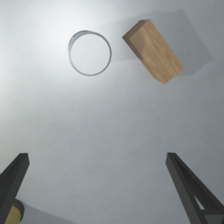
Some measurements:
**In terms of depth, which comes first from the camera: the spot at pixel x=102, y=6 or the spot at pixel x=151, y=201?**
spot at pixel x=102, y=6

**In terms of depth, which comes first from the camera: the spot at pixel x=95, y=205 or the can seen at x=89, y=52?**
can seen at x=89, y=52

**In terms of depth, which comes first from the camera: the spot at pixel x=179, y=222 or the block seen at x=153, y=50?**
block seen at x=153, y=50

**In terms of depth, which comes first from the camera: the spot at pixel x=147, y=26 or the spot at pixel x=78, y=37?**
spot at pixel x=78, y=37

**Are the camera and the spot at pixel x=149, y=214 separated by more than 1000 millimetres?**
nope

